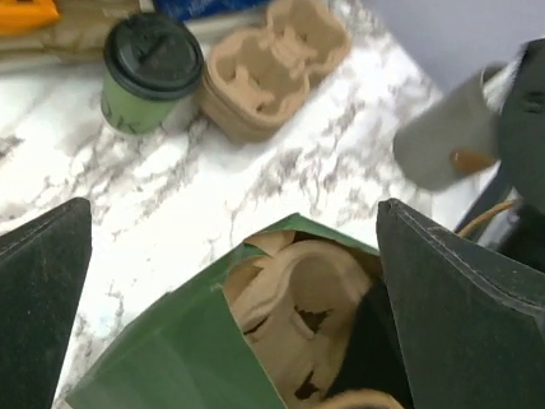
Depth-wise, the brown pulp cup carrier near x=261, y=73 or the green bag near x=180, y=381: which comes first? green bag
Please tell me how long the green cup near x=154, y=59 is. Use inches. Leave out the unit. 4.5
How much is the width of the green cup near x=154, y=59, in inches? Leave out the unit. 3.1
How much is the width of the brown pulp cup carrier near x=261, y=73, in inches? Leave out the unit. 4.1
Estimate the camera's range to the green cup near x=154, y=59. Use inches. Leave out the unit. 17.0
